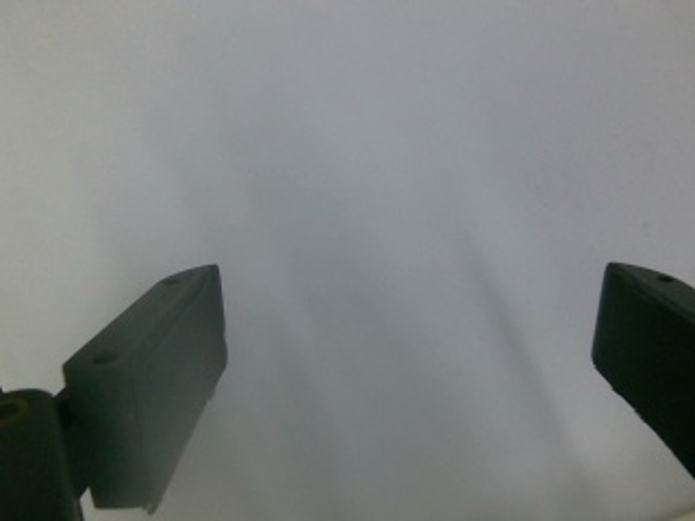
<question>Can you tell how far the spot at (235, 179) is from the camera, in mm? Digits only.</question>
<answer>185</answer>
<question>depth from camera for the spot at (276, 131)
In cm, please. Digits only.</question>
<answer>18.1</answer>
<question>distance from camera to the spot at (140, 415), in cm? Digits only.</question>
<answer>6.8</answer>
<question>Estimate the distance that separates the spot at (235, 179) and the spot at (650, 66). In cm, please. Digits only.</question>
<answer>15.6</answer>
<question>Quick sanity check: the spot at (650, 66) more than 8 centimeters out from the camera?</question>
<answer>Yep</answer>
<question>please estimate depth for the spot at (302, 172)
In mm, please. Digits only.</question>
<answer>181</answer>
